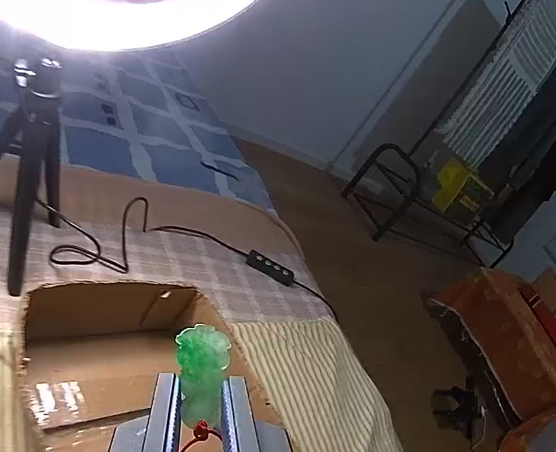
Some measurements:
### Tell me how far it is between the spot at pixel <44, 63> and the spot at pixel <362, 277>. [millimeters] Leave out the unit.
1448

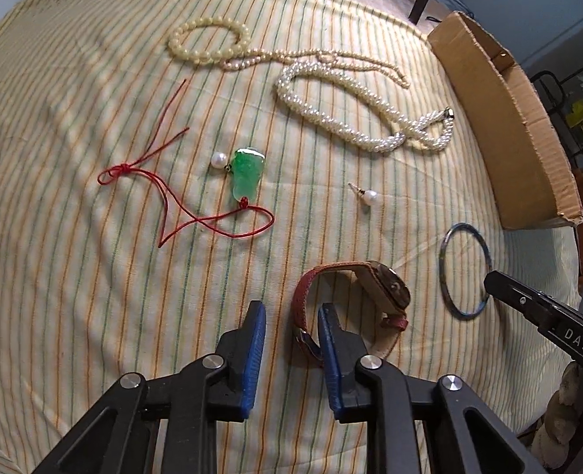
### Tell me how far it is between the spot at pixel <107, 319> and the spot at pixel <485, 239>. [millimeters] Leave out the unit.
263

